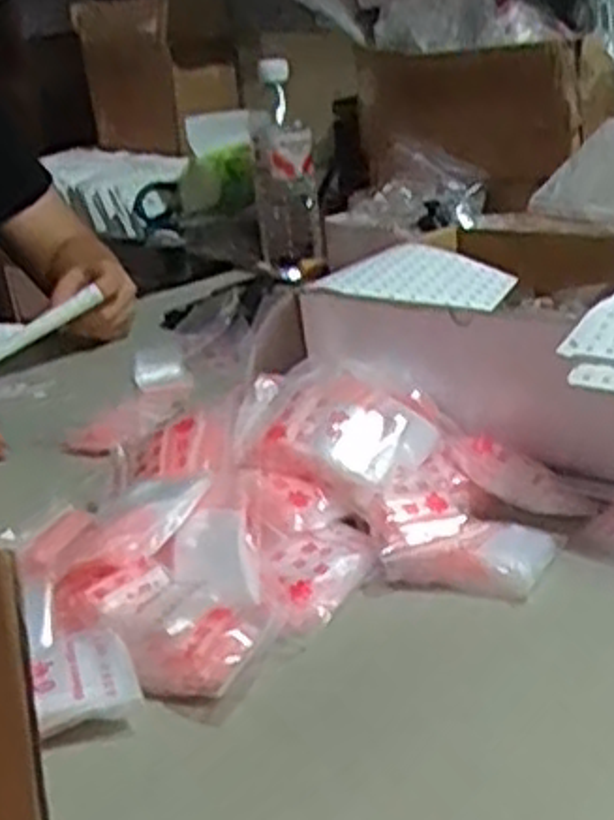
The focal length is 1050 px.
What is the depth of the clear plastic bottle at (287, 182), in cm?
117.3
